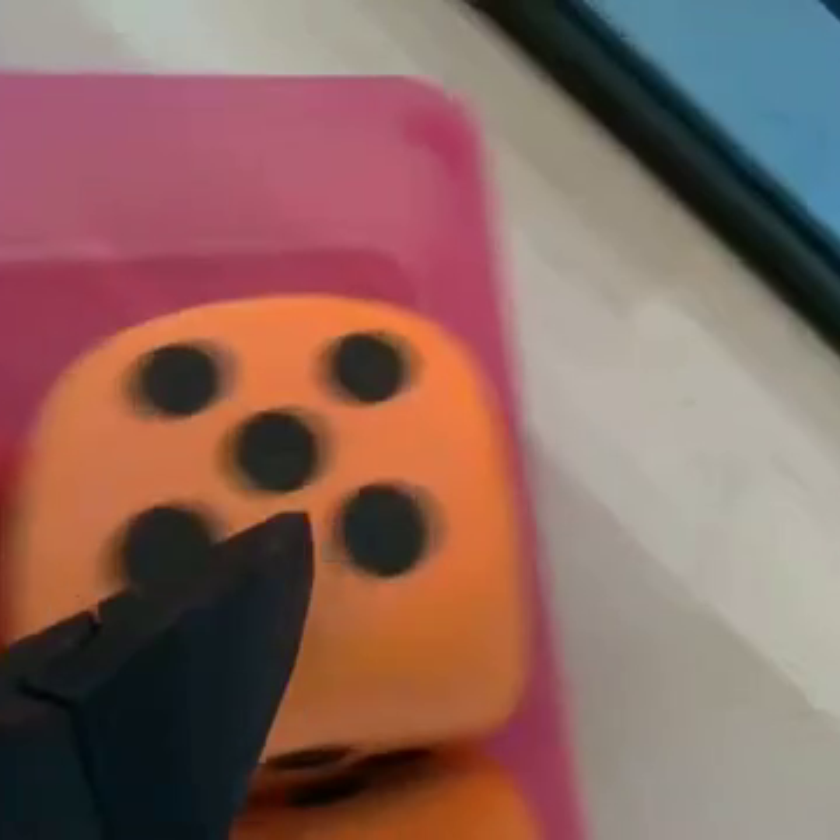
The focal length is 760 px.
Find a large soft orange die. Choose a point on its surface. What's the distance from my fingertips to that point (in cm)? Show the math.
Where the fingertips would meet: pixel (598, 550), depth ≈ 10.9 cm
Large soft orange die: pixel (250, 409), depth ≈ 13.3 cm
Forward = object depth - fingertip depth = 13.3 - 10.9 = 2.4 cm
Right of the fingertips ≈ -5.9 cm
Down from the fingertips ≈ -2.1 cm
Straight-line distance = √(forward² + right² + down²) = √(2.4² + (-5.9)² + (-2.1)²) = 6.7 cm
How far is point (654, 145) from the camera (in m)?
0.26
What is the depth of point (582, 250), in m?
0.25
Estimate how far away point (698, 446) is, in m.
0.24
